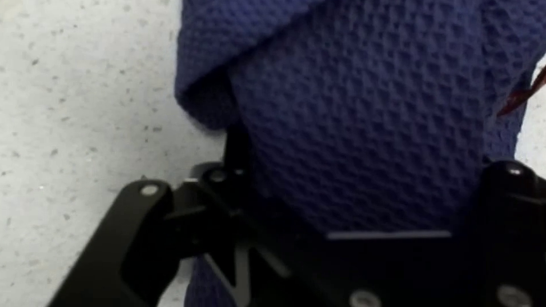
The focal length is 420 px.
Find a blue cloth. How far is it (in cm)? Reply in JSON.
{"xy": [375, 4], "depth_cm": 11.9}
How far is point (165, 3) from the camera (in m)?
0.15
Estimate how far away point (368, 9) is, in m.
0.12
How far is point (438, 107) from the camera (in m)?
0.12
